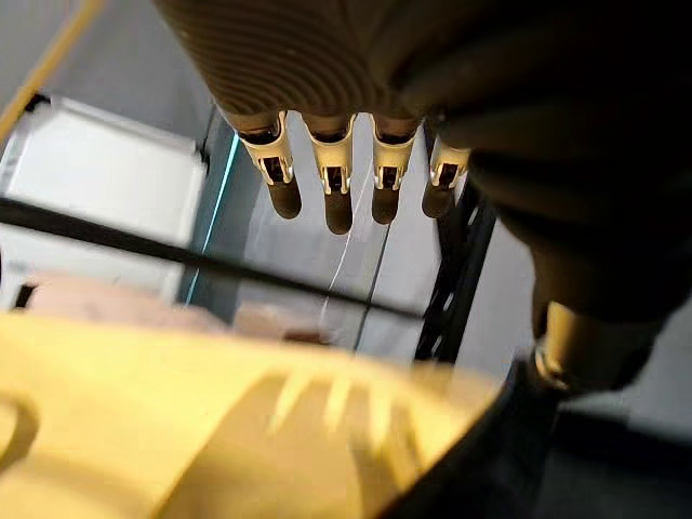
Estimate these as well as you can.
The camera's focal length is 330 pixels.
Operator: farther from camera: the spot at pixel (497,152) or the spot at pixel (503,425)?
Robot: It's the spot at pixel (503,425).
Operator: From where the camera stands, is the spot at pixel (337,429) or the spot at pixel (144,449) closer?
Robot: The spot at pixel (144,449) is nearer the lens.
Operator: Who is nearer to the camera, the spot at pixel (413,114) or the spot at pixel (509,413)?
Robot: The nearer one is the spot at pixel (413,114).
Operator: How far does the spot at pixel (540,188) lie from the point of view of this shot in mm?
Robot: 66 millimetres from the camera.
